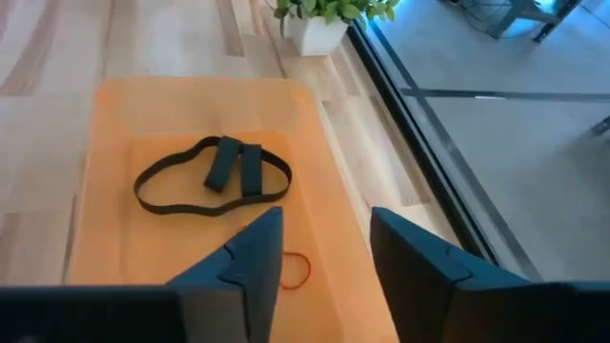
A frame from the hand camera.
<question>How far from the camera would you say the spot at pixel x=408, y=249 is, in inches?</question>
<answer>around 3.1in</answer>
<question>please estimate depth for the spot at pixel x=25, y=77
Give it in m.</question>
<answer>around 0.315m</answer>
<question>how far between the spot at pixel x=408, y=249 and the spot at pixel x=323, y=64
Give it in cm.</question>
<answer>around 41.9cm</answer>
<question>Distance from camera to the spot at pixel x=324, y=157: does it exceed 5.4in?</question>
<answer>yes</answer>
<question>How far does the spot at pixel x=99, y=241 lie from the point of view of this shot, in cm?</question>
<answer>around 24.7cm</answer>
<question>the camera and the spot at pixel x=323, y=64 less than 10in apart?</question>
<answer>no</answer>
